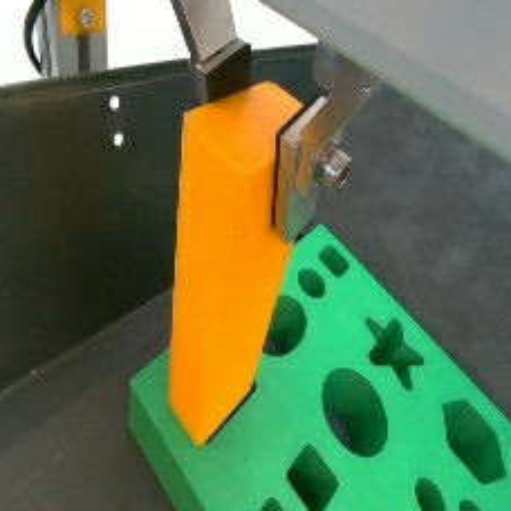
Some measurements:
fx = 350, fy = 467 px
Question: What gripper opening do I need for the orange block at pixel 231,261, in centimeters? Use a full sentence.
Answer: To grasp the orange block at pixel 231,261, the gripper must open about 4.8 cm.

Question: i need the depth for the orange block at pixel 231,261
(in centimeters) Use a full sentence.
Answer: The distance from the camera to the orange block at pixel 231,261 is 12.8 cm.

